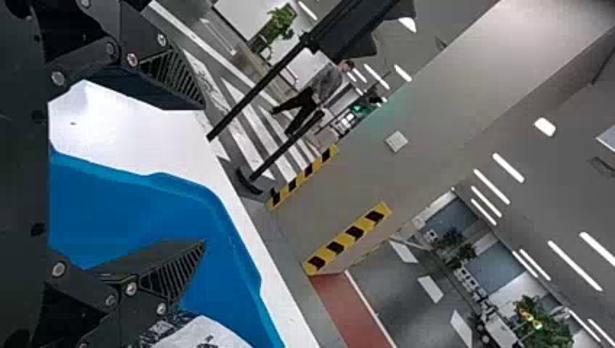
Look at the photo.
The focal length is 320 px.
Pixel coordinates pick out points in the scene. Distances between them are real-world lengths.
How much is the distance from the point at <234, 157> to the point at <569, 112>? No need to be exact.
333 centimetres

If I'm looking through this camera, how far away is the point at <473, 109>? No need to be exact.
215 centimetres

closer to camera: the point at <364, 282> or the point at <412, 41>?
The point at <364, 282>

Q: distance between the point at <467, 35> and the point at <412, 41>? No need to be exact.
332 centimetres

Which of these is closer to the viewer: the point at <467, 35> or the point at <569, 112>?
The point at <467, 35>

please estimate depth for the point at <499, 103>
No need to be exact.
208 centimetres

